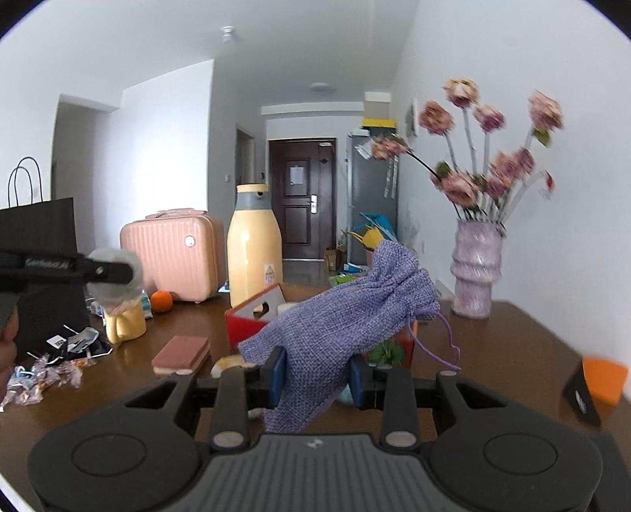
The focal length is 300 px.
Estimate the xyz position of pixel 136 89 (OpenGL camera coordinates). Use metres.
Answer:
(-2.244, 2.402, -2.535)

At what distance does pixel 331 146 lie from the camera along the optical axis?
4.602 meters

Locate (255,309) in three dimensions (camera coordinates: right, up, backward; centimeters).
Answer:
(-13.0, -5.9, -61.4)

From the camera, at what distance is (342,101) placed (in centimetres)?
405.3

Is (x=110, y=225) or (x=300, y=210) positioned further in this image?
(x=300, y=210)

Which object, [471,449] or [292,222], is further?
[292,222]

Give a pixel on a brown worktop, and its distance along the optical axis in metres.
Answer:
(493, 347), 0.510 metres

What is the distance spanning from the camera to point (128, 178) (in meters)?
2.830

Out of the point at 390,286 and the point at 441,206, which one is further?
the point at 441,206

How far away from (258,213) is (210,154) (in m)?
2.600

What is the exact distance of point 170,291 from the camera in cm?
75.0

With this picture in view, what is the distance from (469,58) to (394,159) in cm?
215.0

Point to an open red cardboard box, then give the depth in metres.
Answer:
[247,325], 0.482 metres

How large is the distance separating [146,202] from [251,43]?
6.882 ft

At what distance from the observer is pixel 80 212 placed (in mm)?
3002

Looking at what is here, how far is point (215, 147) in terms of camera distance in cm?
288.3

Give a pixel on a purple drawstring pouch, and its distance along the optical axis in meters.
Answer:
(343, 315), 0.140 meters

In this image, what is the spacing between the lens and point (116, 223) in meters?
2.991

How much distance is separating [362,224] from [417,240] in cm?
98.9

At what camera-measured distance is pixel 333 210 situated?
488.3 centimetres
